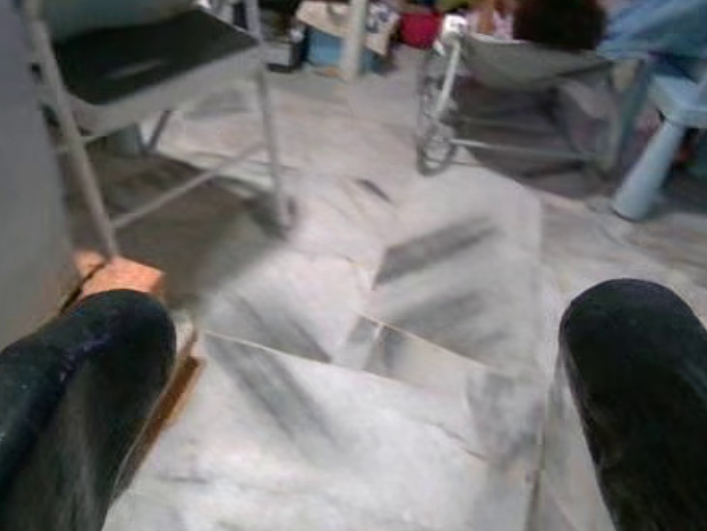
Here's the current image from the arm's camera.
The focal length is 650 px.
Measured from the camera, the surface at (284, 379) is 103.9cm away.
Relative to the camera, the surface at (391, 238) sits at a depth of 135.2cm.
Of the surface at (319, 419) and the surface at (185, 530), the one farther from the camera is the surface at (319, 419).
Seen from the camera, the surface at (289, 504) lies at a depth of 88.4cm.
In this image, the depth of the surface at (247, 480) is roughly 90.0cm.
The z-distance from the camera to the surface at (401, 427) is 100.5cm.
